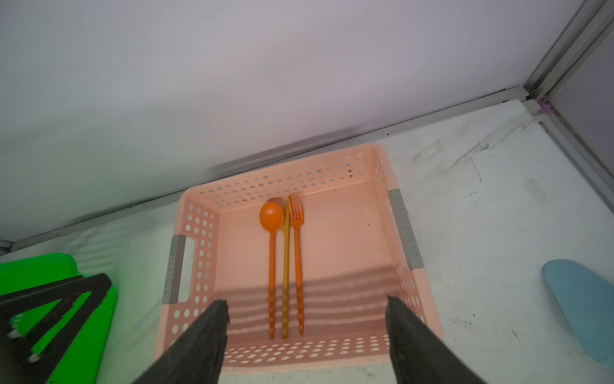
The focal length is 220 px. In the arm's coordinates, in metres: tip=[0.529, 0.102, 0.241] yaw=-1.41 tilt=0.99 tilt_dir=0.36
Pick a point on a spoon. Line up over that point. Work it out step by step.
Spoon: pixel (272, 216)
Spot straight below the gripper: (348, 308)
Gap right in the picture ≈ -0.101 m
Gap up in the picture ≈ 0.120 m
Picture right, in the arm's axes = (cos(yaw), sin(yaw)) = (cos(-1.41), sin(-1.41)) = (0.160, -0.987)
Picture up, in the arm's axes = (-sin(yaw), cos(yaw)) = (0.987, 0.160)
Move = gap right × picture right + gap up × picture up = -0.101 × (0.160, -0.987) + 0.120 × (0.987, 0.160) = (0.102, 0.119) m
Target = tip + move = (0.529, 0.102) + (0.102, 0.119) = (0.631, 0.221) m
Distance to move = √(0.102² + 0.119²) = 0.157 m
Lined up before the move (within 0.02 m)? 0.157 ≥ 0.02, so no
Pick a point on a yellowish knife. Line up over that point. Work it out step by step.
Yellowish knife: pixel (285, 266)
Spot straight below the gripper: (348, 308)
Gap right in the picture ≈ -0.084 m
Gap up in the picture ≈ 0.052 m
Picture right, in the arm's axes = (cos(yaw), sin(yaw)) = (cos(-1.41), sin(-1.41)) = (0.160, -0.987)
Picture up, in the arm's axes = (-sin(yaw), cos(yaw)) = (0.987, 0.160)
Move = gap right × picture right + gap up × picture up = -0.084 × (0.160, -0.987) + 0.052 × (0.987, 0.160) = (0.038, 0.091) m
Target = tip + move = (0.529, 0.102) + (0.038, 0.091) = (0.567, 0.193) m
Distance to move = √(0.038² + 0.091²) = 0.099 m
Lined up before the move (within 0.02 m)? 0.099 ≥ 0.02, so no
